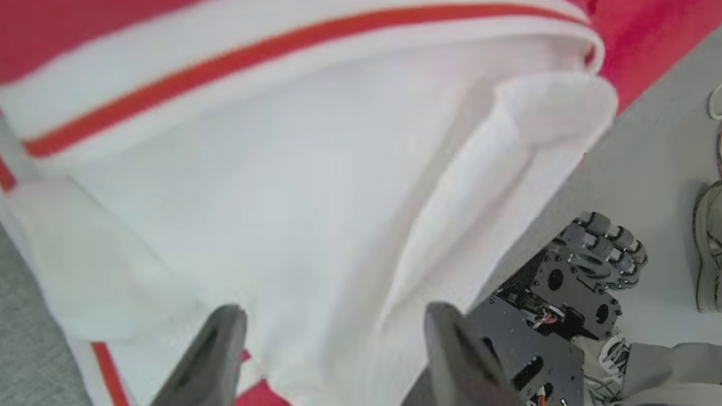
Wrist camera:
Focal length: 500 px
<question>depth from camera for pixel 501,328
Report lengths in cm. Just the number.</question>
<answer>44.6</answer>
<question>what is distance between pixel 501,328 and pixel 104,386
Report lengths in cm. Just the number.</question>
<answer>38.9</answer>
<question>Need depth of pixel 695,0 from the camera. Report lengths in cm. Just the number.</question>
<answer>23.3</answer>
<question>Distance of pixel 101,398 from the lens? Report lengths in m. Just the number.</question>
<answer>0.114</answer>
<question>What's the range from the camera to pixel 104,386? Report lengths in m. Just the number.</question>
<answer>0.114</answer>
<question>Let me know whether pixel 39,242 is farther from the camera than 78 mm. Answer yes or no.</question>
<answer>yes</answer>
